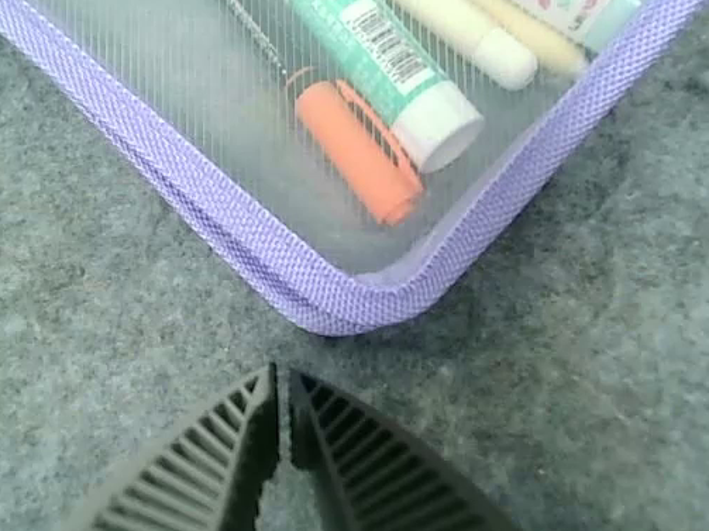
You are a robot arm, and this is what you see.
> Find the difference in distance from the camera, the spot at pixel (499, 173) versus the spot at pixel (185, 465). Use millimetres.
51
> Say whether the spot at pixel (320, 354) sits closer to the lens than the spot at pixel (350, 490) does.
no
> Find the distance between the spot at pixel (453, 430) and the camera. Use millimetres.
150
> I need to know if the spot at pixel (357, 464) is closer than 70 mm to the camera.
no
